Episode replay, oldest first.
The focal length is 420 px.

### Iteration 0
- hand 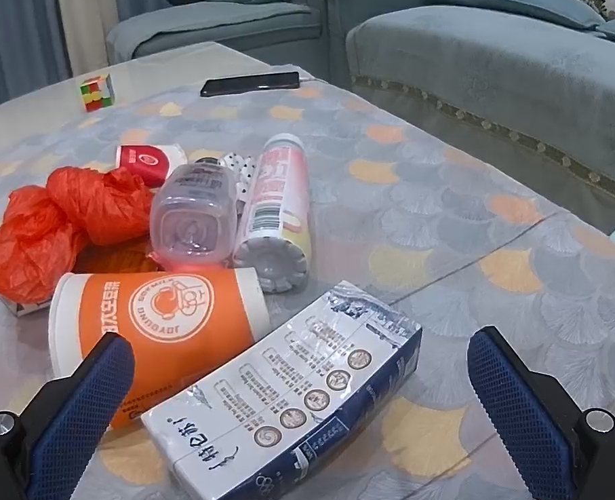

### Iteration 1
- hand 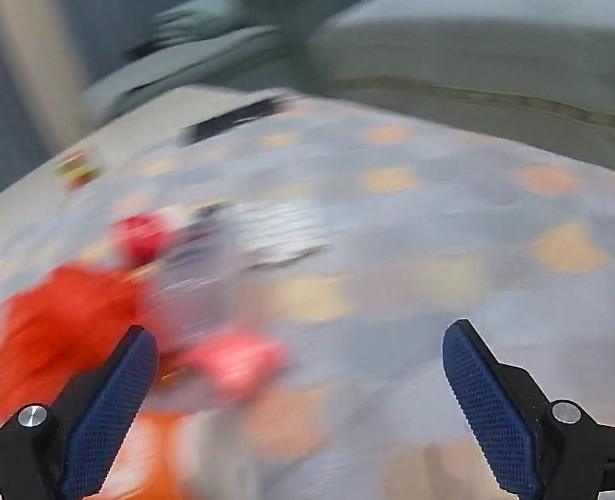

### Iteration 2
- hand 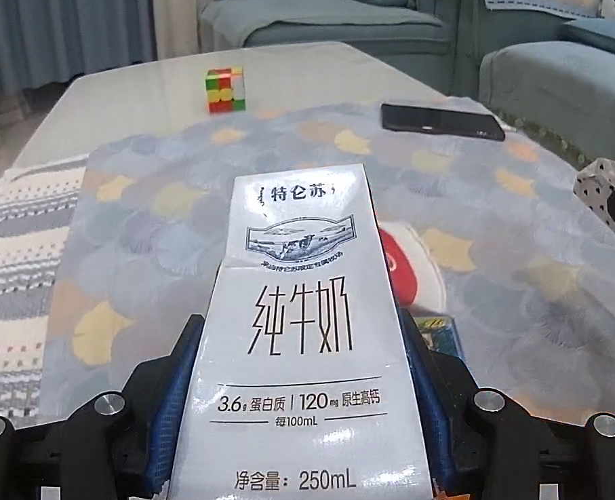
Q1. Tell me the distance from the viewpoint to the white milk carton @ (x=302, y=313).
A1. Around 4.5 inches

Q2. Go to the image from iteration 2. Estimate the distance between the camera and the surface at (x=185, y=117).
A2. Around 22.1 inches

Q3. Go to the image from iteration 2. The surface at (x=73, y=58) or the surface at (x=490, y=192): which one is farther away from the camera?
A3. The surface at (x=73, y=58)

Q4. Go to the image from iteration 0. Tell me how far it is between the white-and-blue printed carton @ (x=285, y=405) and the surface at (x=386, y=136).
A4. Around 14.5 inches

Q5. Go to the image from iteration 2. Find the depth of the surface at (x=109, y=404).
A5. Around 2.9 inches

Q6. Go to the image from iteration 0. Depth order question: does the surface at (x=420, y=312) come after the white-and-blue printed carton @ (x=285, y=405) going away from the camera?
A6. Yes

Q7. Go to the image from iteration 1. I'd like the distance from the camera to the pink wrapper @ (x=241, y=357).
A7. Around 8.9 inches

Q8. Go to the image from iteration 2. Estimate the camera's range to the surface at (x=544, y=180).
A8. Around 15.9 inches

